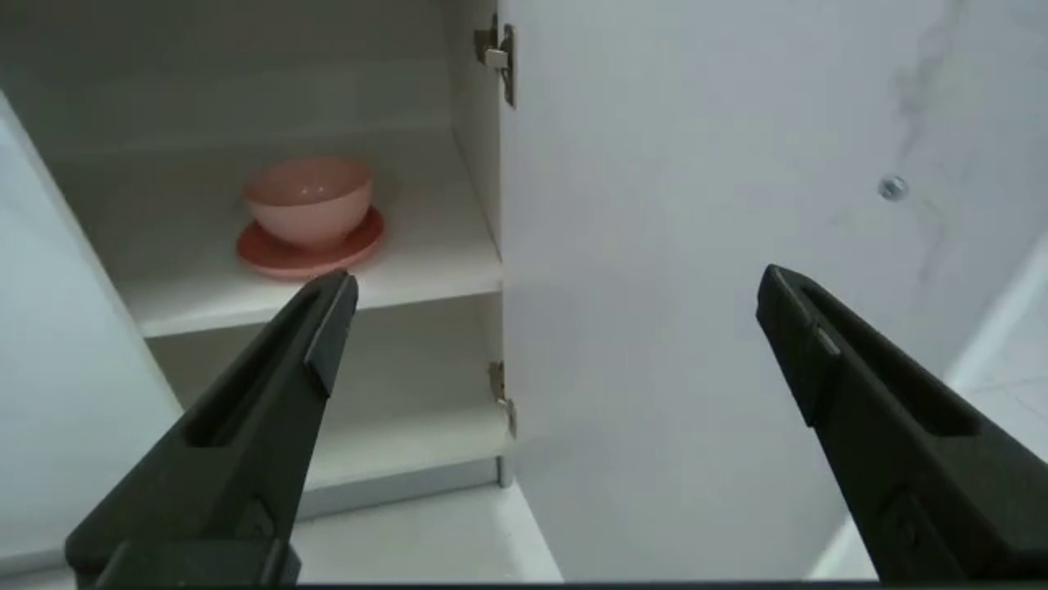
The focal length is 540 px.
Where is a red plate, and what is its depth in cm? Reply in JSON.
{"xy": [356, 248], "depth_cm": 57.8}
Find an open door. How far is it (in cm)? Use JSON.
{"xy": [704, 248], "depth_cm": 24.4}
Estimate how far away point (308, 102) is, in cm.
84.2
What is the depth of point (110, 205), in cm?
66.8
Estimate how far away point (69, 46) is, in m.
0.71
